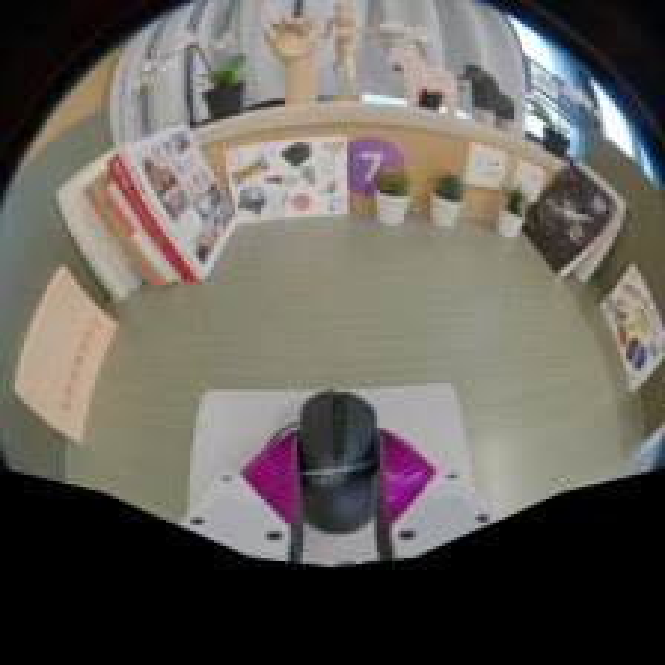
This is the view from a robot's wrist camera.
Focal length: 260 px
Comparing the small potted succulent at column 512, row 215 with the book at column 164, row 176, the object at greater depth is the small potted succulent.
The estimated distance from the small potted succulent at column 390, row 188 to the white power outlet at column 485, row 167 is 20.3 cm.
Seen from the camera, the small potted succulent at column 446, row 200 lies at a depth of 36.2 cm.
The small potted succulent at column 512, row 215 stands 9.8 cm high.
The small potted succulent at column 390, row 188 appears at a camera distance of 36.3 cm.
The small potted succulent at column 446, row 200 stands 8.9 cm high.
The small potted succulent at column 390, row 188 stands 8.6 cm high.
